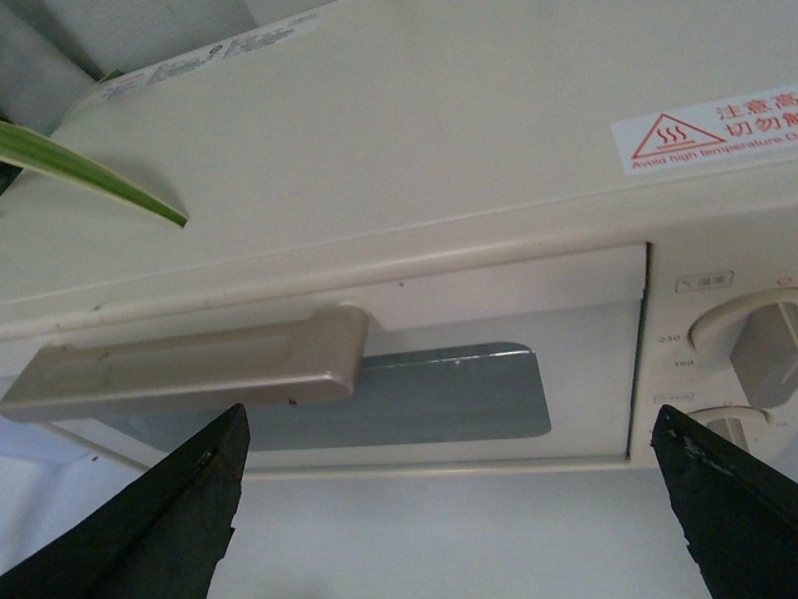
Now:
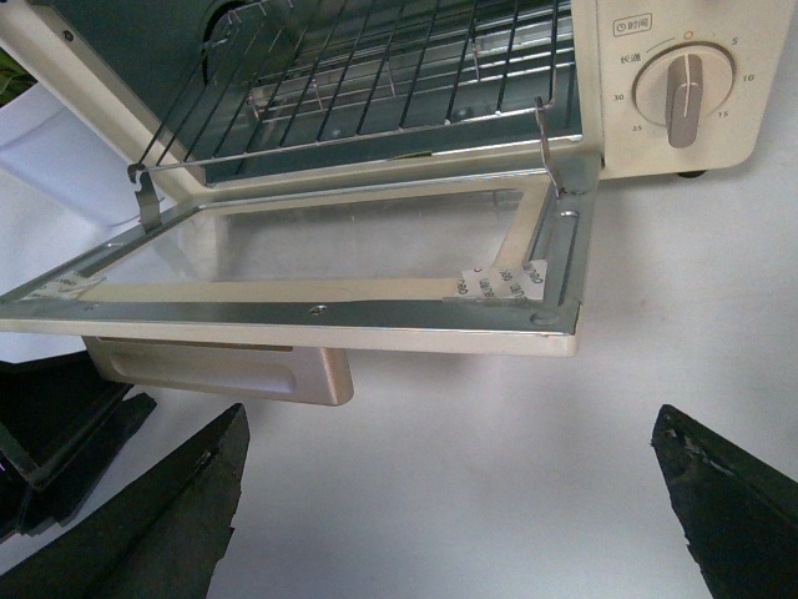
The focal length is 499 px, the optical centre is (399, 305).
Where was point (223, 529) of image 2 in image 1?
on the gripper
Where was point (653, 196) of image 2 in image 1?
hidden
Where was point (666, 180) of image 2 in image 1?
hidden
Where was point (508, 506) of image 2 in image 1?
out of view
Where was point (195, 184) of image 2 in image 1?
hidden
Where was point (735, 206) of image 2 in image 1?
hidden
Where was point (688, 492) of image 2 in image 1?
on the gripper
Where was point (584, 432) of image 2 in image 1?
out of view
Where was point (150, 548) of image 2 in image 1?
on the gripper
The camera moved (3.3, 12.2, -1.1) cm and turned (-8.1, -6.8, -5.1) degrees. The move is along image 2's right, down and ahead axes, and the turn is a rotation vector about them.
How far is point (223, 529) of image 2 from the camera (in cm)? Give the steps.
In image 1: it moves with the camera, so can't triangulate
Depth ≈ 8.8 cm
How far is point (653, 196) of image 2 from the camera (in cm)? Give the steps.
In image 1: hidden, so can't triangulate
Depth ≈ 26.9 cm
